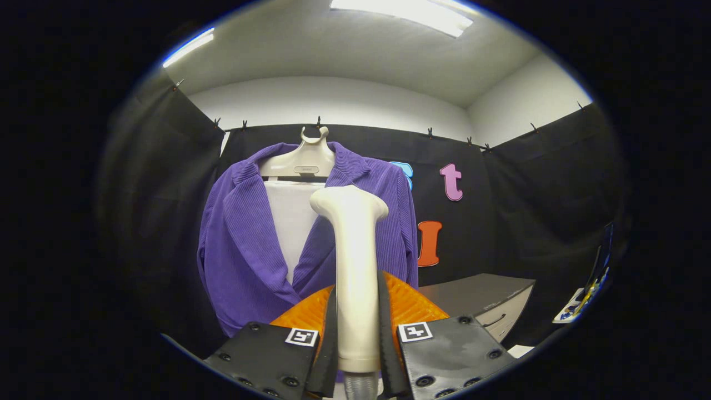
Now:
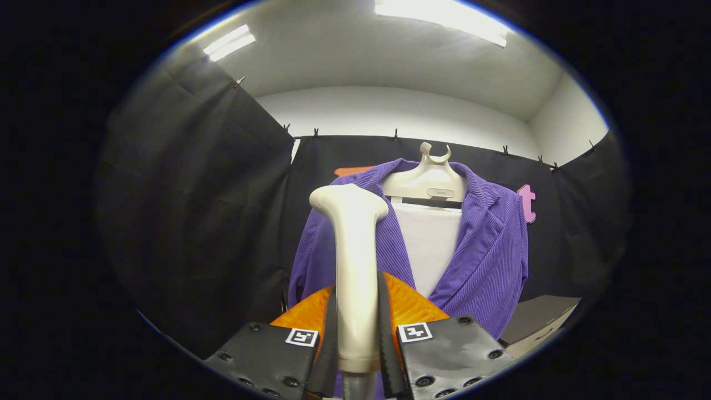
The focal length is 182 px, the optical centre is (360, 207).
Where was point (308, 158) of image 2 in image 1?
[236, 150]
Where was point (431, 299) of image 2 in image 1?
[296, 265]
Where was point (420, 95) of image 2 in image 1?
[353, 83]
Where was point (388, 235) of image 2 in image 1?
[256, 209]
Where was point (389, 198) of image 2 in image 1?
[267, 177]
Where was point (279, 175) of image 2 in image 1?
[208, 168]
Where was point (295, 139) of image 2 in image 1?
[225, 132]
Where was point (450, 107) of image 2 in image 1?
[383, 94]
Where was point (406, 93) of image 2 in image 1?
[340, 81]
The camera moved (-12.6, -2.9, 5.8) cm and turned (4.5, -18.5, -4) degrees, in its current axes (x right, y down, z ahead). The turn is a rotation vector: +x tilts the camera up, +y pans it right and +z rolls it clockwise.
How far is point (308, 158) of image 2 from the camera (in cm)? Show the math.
Match in image 1: (236, 150)
Lens distortion: too large to triangulate
Estimated depth ≈ 122.2 cm
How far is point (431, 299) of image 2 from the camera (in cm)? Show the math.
Match in image 1: (296, 265)
Lens distortion: too large to triangulate
Estimated depth ≈ 21.9 cm
